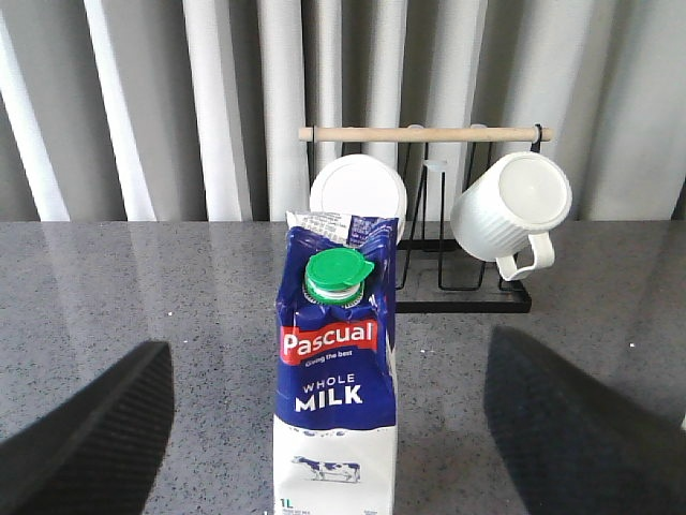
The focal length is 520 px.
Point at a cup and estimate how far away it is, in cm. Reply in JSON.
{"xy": [506, 214], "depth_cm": 44.8}
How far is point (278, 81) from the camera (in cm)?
59.1
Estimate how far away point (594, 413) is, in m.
0.076
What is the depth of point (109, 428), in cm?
7.9
